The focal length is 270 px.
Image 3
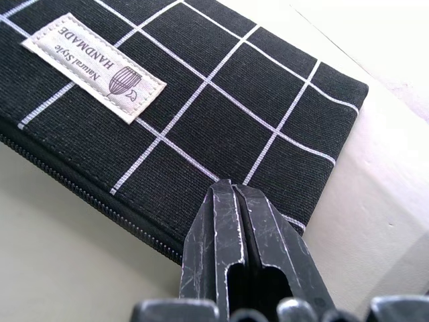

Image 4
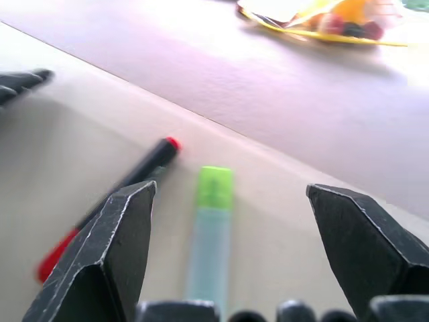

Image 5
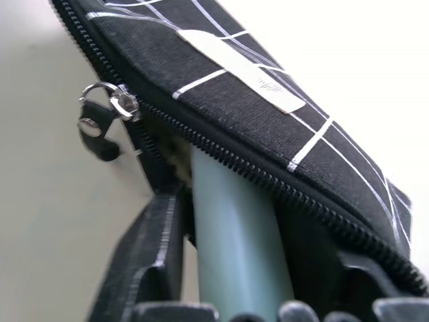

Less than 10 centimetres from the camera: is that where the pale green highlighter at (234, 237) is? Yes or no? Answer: Yes
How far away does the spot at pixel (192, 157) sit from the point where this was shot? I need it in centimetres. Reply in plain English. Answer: 9 centimetres or so.
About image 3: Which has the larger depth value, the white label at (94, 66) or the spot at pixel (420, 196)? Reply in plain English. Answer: The spot at pixel (420, 196) is further.
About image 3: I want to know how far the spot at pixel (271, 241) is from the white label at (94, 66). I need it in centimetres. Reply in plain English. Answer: Approximately 10 centimetres.
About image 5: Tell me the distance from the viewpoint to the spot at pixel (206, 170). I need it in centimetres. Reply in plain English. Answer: 8 centimetres or so.
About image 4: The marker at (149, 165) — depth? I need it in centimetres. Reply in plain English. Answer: I'd estimate 20 centimetres.
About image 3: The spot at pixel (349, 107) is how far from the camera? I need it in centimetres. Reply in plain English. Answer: Roughly 14 centimetres from the viewpoint.
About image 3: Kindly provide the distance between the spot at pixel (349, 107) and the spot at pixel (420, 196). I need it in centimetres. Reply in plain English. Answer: That's roughly 6 centimetres.
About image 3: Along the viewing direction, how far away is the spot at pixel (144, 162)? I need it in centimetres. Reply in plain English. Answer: Roughly 10 centimetres.
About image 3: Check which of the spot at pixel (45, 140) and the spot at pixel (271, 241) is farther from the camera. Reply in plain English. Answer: It's the spot at pixel (45, 140).
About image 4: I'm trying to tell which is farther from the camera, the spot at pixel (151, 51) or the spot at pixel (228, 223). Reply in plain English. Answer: My answer is the spot at pixel (151, 51).
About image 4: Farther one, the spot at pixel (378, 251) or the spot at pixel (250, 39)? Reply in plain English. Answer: The spot at pixel (250, 39) is deeper.
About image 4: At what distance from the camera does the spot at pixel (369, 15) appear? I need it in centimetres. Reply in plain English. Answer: It's about 34 centimetres away.
